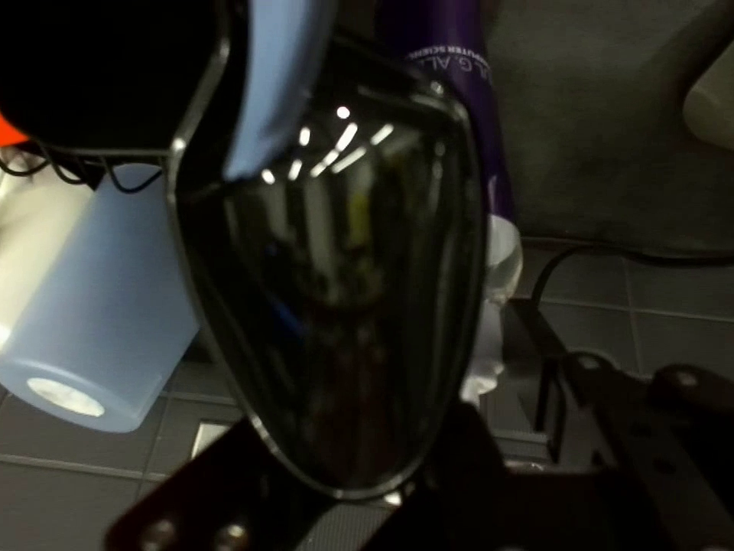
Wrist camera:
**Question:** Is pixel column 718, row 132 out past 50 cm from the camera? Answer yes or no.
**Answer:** No.

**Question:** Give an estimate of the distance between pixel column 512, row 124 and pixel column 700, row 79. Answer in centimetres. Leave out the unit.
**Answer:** 9.5

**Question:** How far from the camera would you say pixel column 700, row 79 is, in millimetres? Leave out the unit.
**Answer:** 270

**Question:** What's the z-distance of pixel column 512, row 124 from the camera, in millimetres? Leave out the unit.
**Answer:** 326

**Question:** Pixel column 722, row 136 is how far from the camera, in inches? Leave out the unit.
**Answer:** 11.6

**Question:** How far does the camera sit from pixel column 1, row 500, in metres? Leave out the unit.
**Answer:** 0.305

